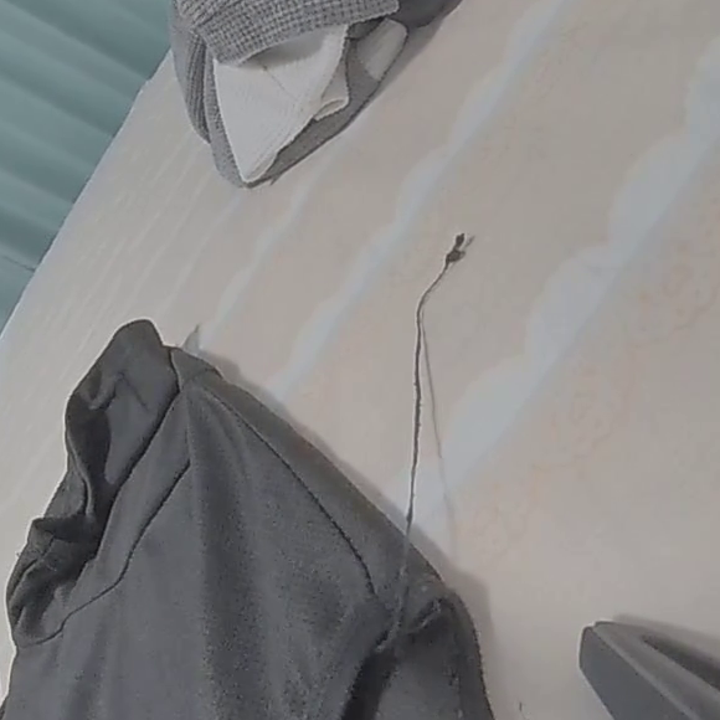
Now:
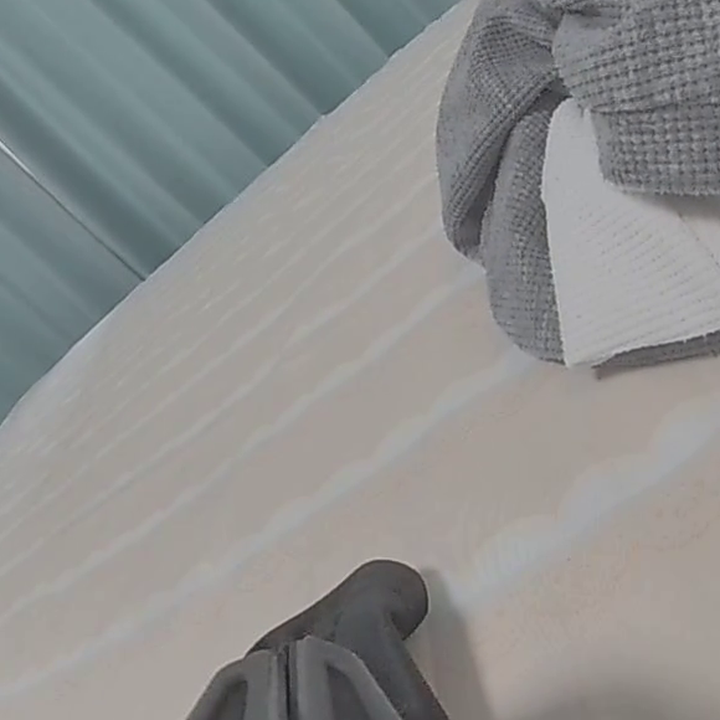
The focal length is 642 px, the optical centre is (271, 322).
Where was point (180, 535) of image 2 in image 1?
hidden
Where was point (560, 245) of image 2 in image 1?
[224, 111]
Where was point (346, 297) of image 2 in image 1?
[162, 208]
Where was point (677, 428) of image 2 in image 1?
[300, 190]
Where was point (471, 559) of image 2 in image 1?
[216, 308]
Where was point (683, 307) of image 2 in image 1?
[283, 120]
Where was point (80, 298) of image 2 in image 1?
out of view
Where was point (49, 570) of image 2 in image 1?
[6, 497]
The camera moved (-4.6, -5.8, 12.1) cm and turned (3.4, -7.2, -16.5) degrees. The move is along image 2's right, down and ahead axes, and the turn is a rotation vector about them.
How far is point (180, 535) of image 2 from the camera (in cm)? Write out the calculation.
Match in image 1: hidden, so can't triangulate
Depth ≈ 32.9 cm
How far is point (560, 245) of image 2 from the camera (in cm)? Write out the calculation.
Match in image 1: (224, 111)
Lens distortion: too large to triangulate
Depth ≈ 18.6 cm
